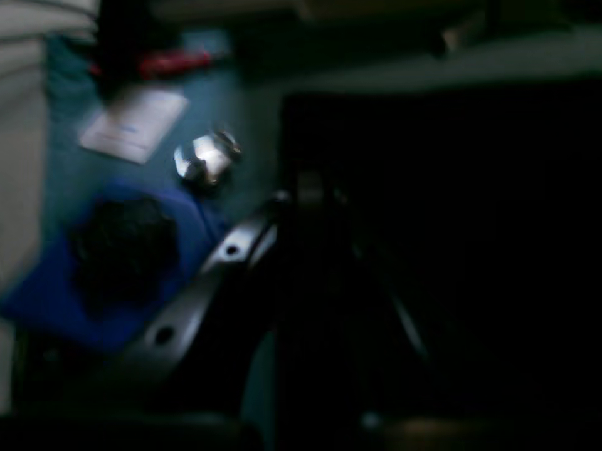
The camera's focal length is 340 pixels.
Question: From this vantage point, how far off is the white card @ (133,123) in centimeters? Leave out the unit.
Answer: 30.9

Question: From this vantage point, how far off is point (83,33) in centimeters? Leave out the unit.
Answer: 36.8

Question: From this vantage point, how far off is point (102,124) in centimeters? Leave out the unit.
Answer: 30.7

